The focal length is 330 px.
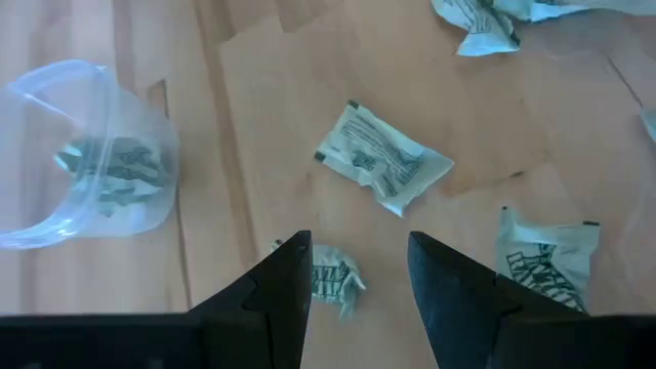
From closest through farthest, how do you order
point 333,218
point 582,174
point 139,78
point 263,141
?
point 582,174
point 333,218
point 263,141
point 139,78

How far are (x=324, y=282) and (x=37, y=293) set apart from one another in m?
0.20

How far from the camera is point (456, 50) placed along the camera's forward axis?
14.9 cm

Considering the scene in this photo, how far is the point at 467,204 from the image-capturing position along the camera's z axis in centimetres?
13.1

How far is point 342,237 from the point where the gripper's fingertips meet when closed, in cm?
3.7

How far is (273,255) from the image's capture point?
0.09 metres

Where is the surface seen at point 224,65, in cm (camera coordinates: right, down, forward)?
(-6.4, -7.4, 20.1)

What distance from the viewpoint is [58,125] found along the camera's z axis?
24.8cm

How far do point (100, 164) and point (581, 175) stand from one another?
189 mm

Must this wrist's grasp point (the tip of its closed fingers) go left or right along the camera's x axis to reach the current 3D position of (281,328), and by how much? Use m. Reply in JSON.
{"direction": "left", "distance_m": 0.020}

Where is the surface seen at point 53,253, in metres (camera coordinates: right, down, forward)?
(-0.180, 0.043, 0.213)

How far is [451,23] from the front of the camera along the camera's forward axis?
0.15 meters

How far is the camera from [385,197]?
13.9 cm

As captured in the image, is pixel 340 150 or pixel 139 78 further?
pixel 139 78

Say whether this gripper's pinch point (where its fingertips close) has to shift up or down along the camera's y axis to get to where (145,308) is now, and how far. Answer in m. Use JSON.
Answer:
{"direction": "down", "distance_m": 0.045}

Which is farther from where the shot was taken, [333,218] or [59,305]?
[59,305]

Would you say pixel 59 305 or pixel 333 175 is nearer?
pixel 333 175

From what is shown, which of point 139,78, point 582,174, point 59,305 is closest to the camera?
point 582,174

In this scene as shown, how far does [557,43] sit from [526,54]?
12 millimetres

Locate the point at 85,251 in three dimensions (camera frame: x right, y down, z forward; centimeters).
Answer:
(-15.2, 4.0, 20.3)

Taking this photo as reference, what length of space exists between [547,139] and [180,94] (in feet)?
0.66

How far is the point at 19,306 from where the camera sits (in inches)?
8.33

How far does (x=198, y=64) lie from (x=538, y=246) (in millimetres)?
208

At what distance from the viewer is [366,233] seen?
0.14 meters

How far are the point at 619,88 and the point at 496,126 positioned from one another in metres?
0.04

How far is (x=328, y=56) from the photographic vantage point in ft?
0.57

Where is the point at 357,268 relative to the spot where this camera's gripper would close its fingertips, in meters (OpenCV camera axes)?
(0.001, 0.014, 0.028)
